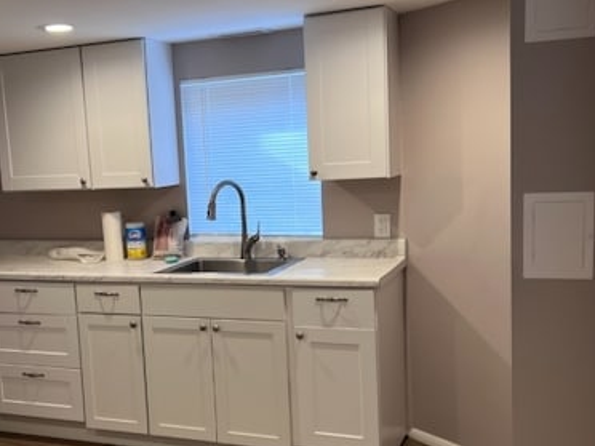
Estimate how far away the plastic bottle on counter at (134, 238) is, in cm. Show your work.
Edges: (134, 222), (137, 260)
Real size ≈ 21.9 cm
Size in pixels = √((137 - 134)² + (260 - 222)²) = 38 px
Focal length ≈ 750 px
Depth = focal length · real size / size in pixels = 750 · 21.9 / 38 = 432.2 cm
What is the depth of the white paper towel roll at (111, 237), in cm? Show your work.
Edges: (111, 211), (114, 262)
Real size ≈ 29.3 cm
Size in pixels = √((114 - 111)² + (262 - 211)²) = 51 px
Depth = focal length · real size / size in pixels = 750 · 29.3 / 51 = 430.9 cm
